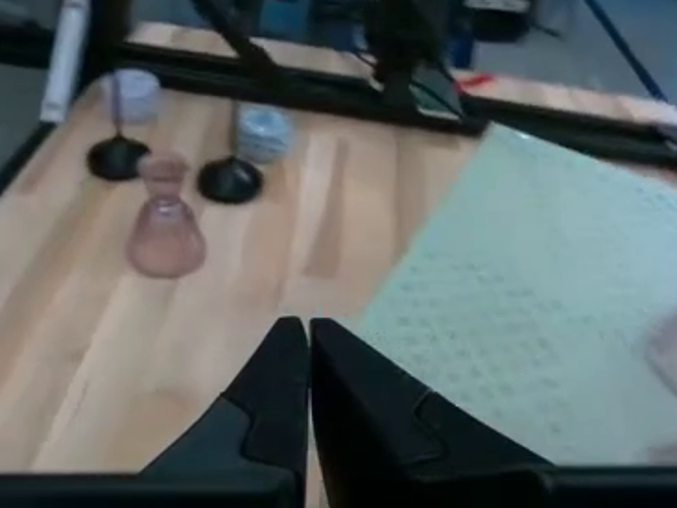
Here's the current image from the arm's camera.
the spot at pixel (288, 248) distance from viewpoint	541 millimeters.
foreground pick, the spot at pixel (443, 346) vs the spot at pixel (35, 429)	The spot at pixel (443, 346).
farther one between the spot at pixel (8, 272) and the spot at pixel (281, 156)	The spot at pixel (281, 156).
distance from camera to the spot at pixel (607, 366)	316 millimeters.
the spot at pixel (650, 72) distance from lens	3135 millimeters.
